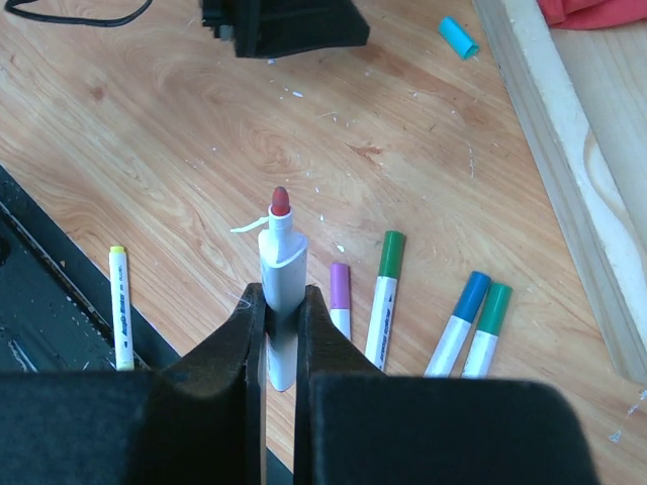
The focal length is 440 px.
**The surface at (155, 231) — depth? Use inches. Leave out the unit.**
13.6

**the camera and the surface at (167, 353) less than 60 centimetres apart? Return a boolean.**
true

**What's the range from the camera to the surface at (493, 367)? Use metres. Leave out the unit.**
0.263

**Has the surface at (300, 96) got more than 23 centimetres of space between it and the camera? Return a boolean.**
true

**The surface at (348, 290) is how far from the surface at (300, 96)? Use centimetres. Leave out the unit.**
15.2

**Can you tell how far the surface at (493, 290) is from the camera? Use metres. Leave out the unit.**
0.261

